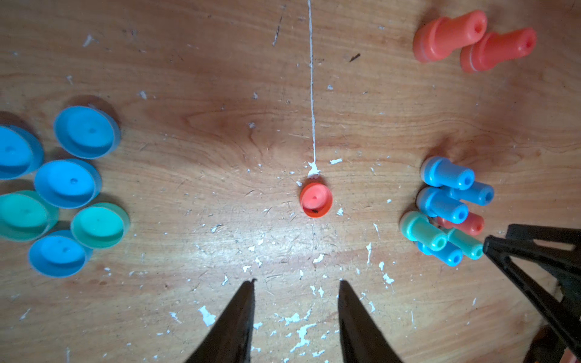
What's the along-axis gap between the gripper tips and the blue cap at x=87, y=132 in inches? Number only. 2
For a straight-on approach to the orange cap at x=446, y=34, what lateral and vertical repositioning does the gripper need first in inches? 4 to the right; 4 up
Determine whether the red cap at x=315, y=198 is within 1.8 inches of the end-effector fingertips. No
Along the direction of approach, how far does the orange cap at x=446, y=34 lie ahead of the tips in inches? Number only. 4
In the wrist view, how should the gripper be shifted to sit in line with the blue cap at x=87, y=132 in inches? 5 to the left; 2 up
